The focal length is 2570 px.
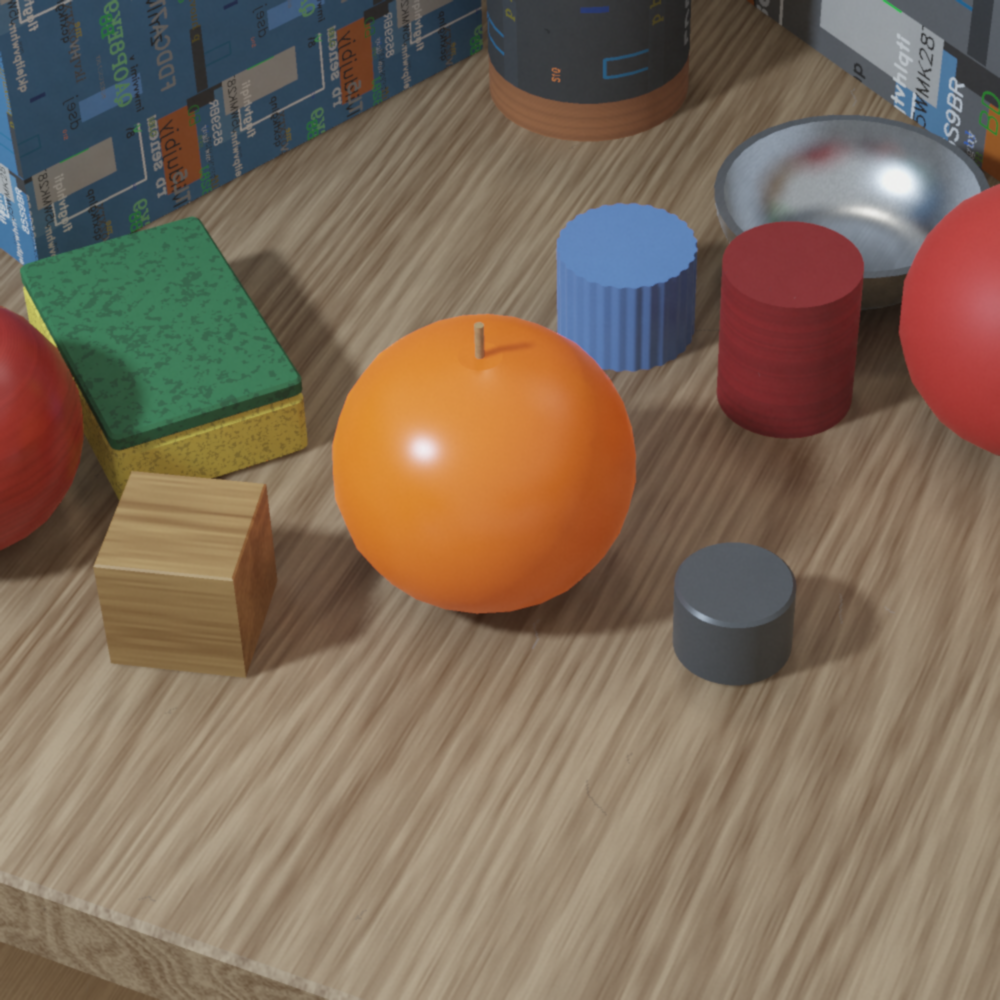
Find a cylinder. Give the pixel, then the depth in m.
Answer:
(788, 328), 0.716 m

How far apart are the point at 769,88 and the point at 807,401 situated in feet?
0.591

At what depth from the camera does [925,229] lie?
0.805 metres

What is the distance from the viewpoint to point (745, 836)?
0.636 metres

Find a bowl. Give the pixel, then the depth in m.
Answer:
[850, 188], 0.818 m

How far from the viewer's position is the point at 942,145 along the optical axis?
0.801 m

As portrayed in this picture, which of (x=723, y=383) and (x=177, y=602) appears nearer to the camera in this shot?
(x=177, y=602)

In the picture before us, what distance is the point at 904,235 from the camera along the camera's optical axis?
0.807 m

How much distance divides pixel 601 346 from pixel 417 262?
0.078 m

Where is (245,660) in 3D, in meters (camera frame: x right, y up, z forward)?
(-0.067, -0.042, 0.676)

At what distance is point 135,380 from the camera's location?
0.727 m

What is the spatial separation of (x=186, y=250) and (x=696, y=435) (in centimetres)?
16.3

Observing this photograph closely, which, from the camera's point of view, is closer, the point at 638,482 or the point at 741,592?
the point at 741,592

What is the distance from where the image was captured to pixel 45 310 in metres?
0.752

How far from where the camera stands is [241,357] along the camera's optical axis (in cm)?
73.4

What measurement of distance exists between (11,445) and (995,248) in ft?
0.879

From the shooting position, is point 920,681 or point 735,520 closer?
point 920,681

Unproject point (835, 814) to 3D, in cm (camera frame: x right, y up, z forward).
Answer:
(8.4, -7.8, 64.0)

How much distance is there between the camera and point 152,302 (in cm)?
75.3
